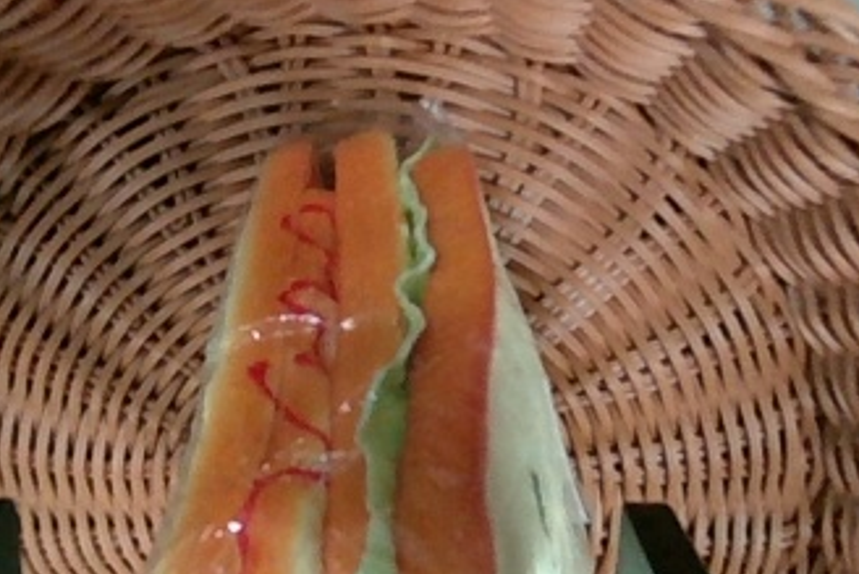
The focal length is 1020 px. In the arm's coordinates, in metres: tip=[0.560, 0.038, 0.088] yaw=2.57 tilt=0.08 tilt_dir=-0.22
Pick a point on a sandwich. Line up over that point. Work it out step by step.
Sandwich: pixel (370, 446)
Going straight down, the gripper lands at: (327, 520)
Error right in the picture: about 0.009 m
Error up in the picture: about 0.020 m
Picture right, in the arm's axes = (cos(yaw), sin(yaw)) = (cos(2.57), sin(2.57)) = (-0.841, 0.541)
Picture up, in the arm's axes = (-sin(yaw), cos(yaw)) = (-0.541, -0.841)
Move = error right * picture right + error up * picture up = 0.009 * (-0.841, 0.541) + 0.020 * (-0.541, -0.841) = (-0.018, -0.012) m
Target = tip + move = (0.560, 0.038) + (-0.018, -0.012) = (0.542, 0.026) m
Distance to move = sqrt((-0.018)^2 + (-0.012)^2) = 0.022 m
Lined up before the move (within 0.02 m)? 0.022 >= 0.02, so no
